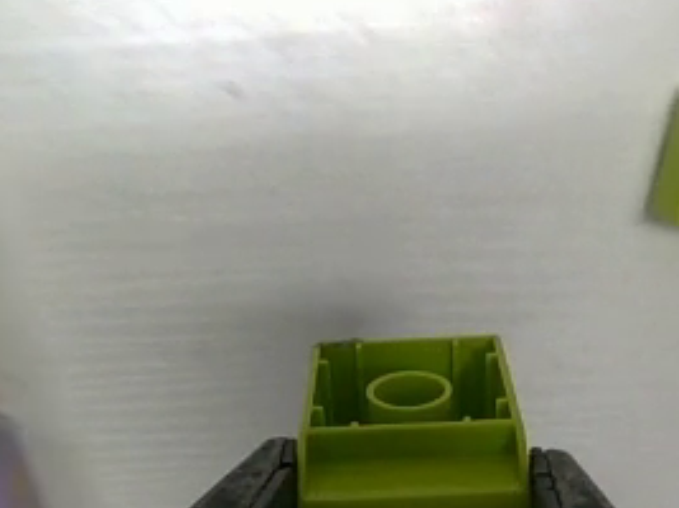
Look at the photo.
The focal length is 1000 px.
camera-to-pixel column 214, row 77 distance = 24.1 cm
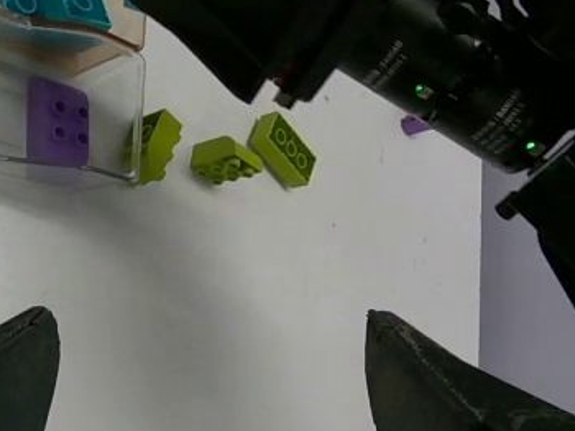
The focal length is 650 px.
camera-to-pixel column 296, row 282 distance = 57.8 cm
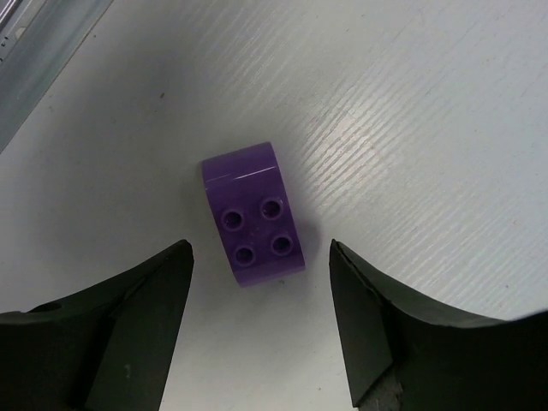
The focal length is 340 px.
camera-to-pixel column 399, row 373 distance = 6.8 cm
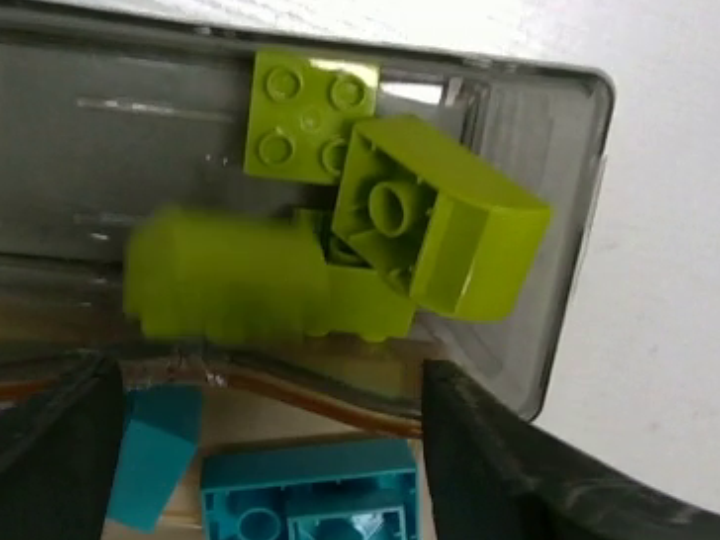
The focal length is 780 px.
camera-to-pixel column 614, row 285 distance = 24.7 cm
